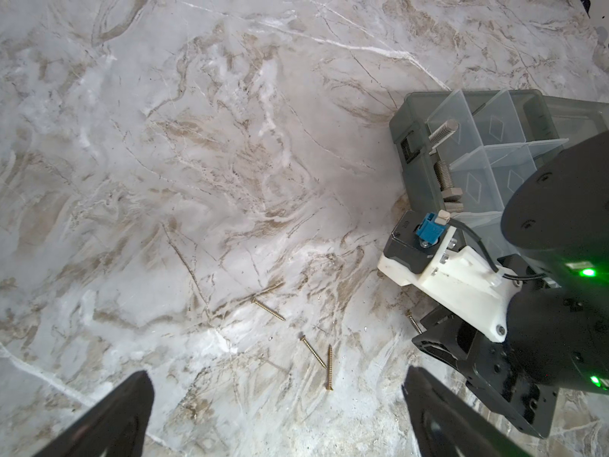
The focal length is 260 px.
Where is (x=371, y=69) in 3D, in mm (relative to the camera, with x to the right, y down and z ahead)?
(91, -206, 378)

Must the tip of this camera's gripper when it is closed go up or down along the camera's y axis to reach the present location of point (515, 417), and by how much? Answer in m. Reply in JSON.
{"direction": "down", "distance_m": 0.060}

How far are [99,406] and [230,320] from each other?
18.5 cm

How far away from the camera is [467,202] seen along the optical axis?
0.333 meters

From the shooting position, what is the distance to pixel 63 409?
19.6 cm

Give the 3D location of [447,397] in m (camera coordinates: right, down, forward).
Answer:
(0.042, 0.047, 0.079)

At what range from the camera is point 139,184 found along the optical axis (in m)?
0.260

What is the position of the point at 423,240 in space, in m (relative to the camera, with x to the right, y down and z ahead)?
(0.082, 0.008, 0.187)

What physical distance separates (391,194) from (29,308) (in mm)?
391

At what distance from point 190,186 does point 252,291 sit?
126 millimetres

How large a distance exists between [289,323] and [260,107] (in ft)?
0.794

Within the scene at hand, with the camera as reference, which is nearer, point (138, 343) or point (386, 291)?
point (138, 343)

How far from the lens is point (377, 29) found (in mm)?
401

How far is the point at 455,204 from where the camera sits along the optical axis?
0.332 metres

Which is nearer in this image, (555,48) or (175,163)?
(175,163)

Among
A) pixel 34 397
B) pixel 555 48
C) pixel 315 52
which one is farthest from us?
pixel 555 48

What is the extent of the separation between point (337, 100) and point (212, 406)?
1.175ft

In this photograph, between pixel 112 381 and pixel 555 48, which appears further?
pixel 555 48

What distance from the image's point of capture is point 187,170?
0.277 metres

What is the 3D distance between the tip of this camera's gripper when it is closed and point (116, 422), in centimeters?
5.1

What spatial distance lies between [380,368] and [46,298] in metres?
0.332

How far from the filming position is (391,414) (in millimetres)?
265

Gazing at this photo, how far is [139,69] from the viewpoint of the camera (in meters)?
0.293

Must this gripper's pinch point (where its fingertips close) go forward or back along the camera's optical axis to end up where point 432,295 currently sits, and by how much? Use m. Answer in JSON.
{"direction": "forward", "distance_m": 0.104}

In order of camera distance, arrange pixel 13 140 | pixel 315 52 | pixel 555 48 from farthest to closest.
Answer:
pixel 555 48 > pixel 315 52 > pixel 13 140

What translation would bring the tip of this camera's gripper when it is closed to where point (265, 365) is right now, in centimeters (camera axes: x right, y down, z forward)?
(-2.9, 7.1, 15.5)

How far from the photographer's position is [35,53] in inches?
10.52
